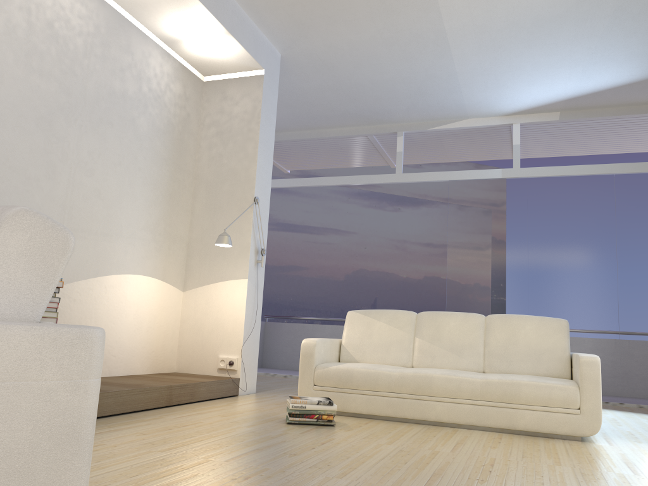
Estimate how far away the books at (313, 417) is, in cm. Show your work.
Edges: (286, 416), (334, 417)
Actual span ≈ 32.6 cm
Apparent span = √((334 - 286)² + (417 - 416)²) = 48 px
Focal length ≈ 560 px
Depth = focal length × actual span / apparent span = 560 × 32.6 / 48 = 380.3 cm
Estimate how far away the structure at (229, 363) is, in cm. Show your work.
Edges: (218, 361), (238, 363)
Actual span ≈ 19.1 cm
Apparent span = √((238 - 218)² + (363 - 361)²) = 20 px
Depth = focal length × actual span / apparent span = 560 × 19.1 / 20 = 534.8 cm
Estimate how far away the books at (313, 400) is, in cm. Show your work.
Edges: (287, 399), (333, 402)
Actual span ≈ 31.7 cm
Apparent span = √((333 - 287)² + (402 - 399)²) = 46 px
Depth = focal length × actual span / apparent span = 560 × 31.7 / 46 = 385.9 cm
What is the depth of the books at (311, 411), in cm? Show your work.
Edges: (286, 410), (336, 411)
Actual span ≈ 34.2 cm
Apparent span = √((336 - 286)² + (411 - 410)²) = 50 px
Depth = focal length × actual span / apparent span = 560 × 34.2 / 50 = 383.0 cm
